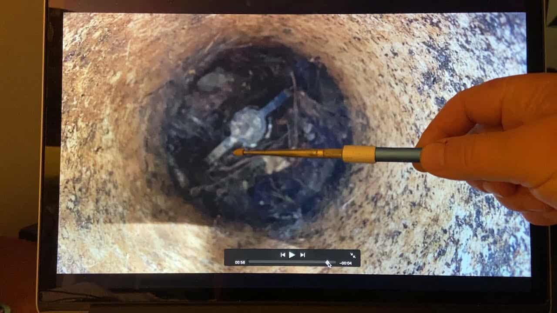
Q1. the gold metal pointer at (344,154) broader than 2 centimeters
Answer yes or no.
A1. No.

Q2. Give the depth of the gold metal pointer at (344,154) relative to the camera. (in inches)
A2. 12.7 inches.

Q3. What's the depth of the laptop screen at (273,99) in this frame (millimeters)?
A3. 375 millimeters.

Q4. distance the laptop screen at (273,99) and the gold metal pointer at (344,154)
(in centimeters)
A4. 7.8 centimeters.

